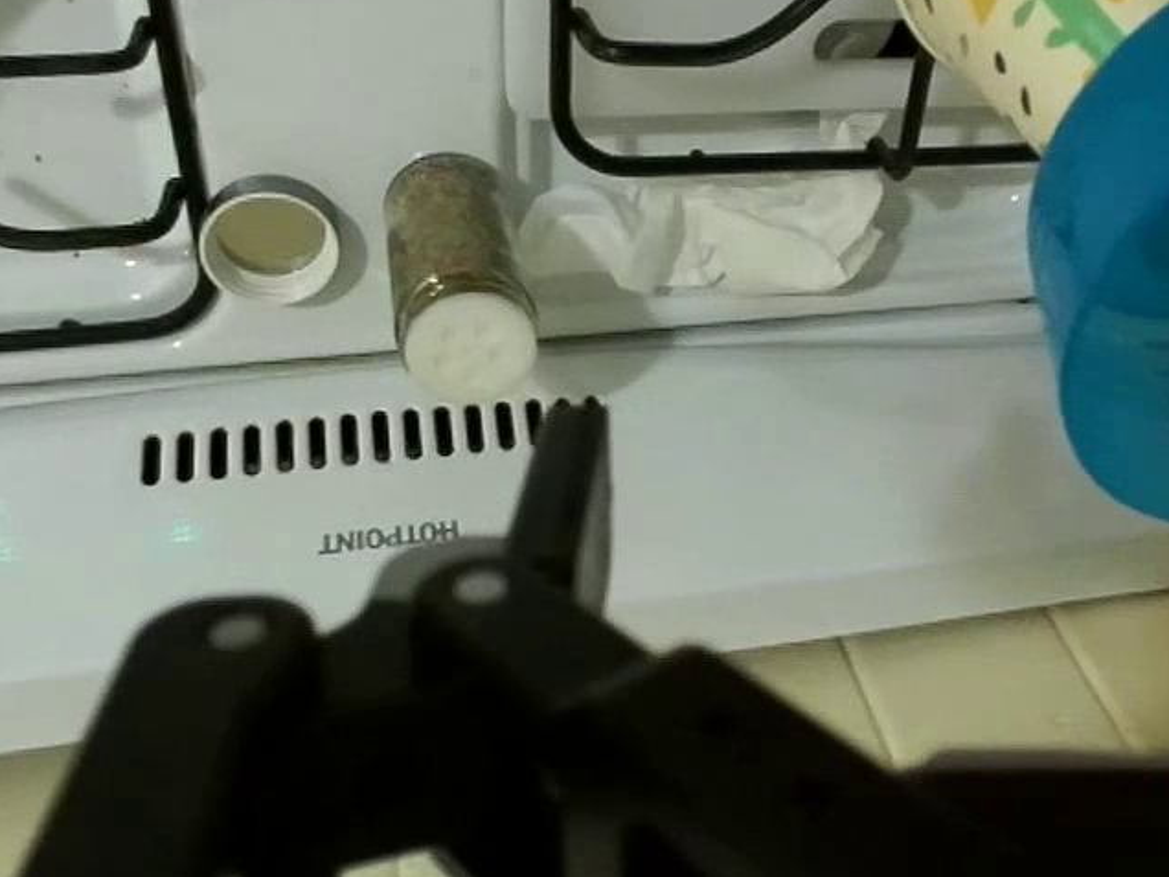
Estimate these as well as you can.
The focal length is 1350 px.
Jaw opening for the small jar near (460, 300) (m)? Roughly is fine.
about 0.04 m
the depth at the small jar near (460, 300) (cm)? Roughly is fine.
about 39 cm
